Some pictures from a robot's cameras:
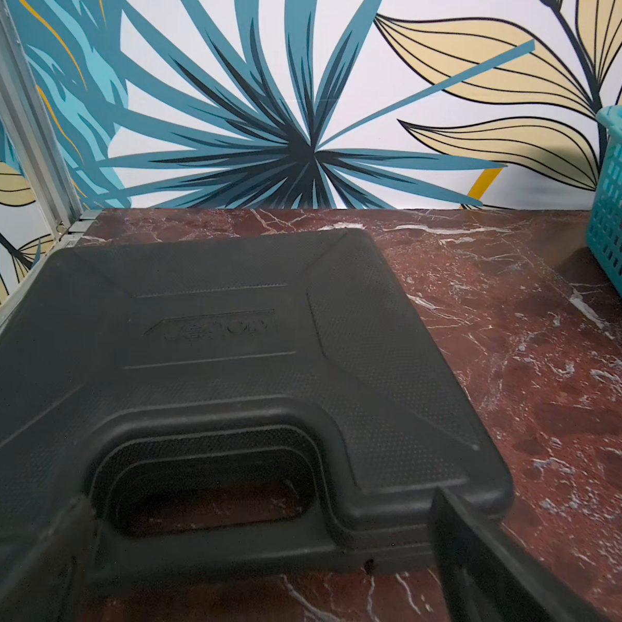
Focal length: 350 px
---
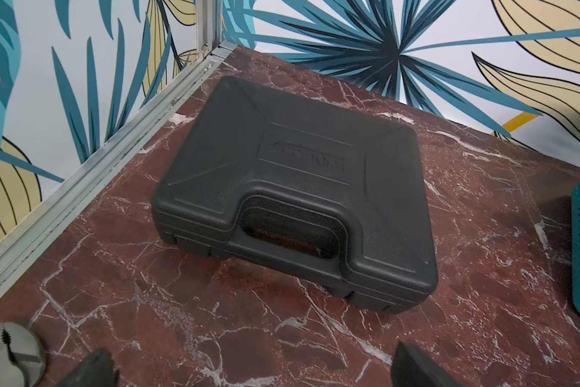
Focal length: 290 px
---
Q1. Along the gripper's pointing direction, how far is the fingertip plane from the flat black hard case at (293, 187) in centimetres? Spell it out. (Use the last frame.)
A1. sixteen centimetres

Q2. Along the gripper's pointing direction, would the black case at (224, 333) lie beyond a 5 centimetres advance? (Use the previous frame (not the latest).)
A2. yes

